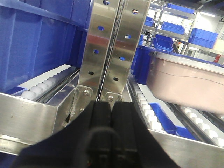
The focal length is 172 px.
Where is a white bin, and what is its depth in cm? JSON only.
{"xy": [189, 81], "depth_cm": 53.2}
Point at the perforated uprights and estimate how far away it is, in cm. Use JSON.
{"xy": [105, 52], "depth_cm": 36.9}
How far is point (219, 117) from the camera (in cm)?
57.4
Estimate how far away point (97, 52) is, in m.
0.367
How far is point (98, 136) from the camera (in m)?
0.076
